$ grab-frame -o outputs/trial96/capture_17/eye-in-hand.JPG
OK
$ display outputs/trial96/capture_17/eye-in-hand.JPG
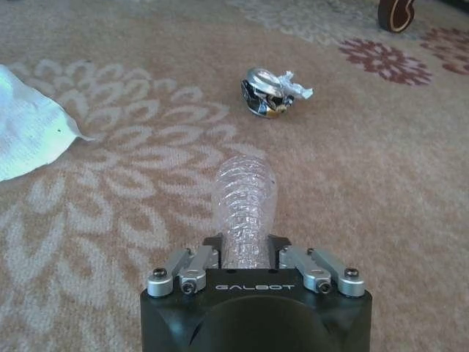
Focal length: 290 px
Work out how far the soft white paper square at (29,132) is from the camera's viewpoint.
Around 30.7 centimetres.

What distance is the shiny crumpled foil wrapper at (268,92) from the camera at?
Around 38.2 centimetres.

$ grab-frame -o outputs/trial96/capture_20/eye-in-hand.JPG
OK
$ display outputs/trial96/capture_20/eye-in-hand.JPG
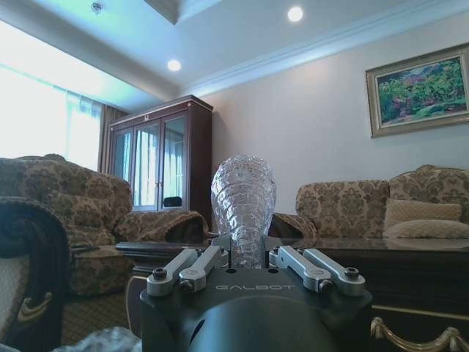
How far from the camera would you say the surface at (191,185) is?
Around 312.6 centimetres.

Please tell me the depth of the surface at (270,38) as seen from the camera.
Around 296.0 centimetres.

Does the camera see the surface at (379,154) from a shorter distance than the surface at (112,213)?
No.

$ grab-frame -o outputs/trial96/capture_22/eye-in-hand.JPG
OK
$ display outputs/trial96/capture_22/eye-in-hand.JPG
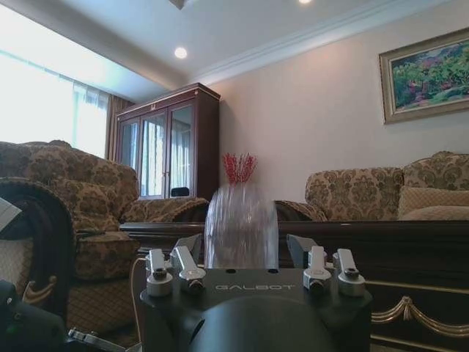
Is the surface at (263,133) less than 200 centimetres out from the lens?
No.

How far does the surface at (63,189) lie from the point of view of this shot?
Around 158.7 centimetres.

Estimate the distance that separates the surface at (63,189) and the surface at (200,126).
Around 183.7 centimetres.

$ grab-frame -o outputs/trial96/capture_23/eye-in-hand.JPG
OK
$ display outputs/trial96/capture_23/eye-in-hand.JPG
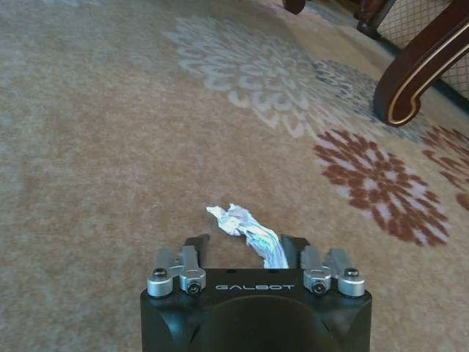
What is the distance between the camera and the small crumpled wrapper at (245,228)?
Around 23.2 centimetres.

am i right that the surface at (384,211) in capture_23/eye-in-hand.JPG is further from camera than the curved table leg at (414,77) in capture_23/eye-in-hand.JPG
No.

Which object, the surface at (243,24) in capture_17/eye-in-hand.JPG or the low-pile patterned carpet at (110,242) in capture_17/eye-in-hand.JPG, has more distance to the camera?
The surface at (243,24) in capture_17/eye-in-hand.JPG.

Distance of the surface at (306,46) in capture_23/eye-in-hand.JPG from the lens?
Around 74.8 centimetres.

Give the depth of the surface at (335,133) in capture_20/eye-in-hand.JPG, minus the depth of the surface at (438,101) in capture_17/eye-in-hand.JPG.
218.5 centimetres.

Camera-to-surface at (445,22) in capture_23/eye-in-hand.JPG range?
Around 46.9 centimetres.

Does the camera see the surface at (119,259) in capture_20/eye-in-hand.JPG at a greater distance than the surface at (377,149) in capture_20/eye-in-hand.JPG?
No.

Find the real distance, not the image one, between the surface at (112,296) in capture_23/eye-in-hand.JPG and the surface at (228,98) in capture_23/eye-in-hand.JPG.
Around 29.4 centimetres.

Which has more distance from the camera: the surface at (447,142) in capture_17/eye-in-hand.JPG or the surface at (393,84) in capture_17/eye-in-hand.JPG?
The surface at (393,84) in capture_17/eye-in-hand.JPG.

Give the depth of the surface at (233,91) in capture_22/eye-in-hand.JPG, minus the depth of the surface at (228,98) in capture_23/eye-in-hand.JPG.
306.3 centimetres.

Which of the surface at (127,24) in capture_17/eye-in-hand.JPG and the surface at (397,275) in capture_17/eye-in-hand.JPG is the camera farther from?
The surface at (127,24) in capture_17/eye-in-hand.JPG.

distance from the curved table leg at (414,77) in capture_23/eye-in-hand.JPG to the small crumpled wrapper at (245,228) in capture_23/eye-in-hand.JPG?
Around 47.8 centimetres.

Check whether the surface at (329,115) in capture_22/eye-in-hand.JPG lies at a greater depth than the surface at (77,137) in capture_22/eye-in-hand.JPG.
No.

